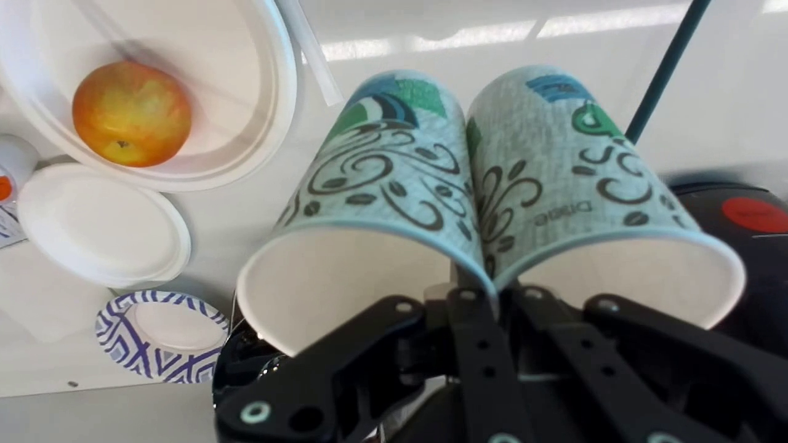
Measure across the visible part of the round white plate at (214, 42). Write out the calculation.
True size: about 21.9 cm
Opposite edges: (12, 95), (295, 95)
Apparent size = 295 - 12 = 283 px
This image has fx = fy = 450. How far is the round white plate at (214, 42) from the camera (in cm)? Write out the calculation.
Depth = focal length * true size / apparent size = 450 * 21.9 / 283 = 34.8 cm
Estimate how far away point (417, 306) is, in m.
0.12
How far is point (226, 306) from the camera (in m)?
0.52
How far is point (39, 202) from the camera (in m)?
0.42
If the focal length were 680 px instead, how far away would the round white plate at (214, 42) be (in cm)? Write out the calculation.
Depth = focal length * true size / apparent size = 680 * 21.9 / 283 = 52.6 cm
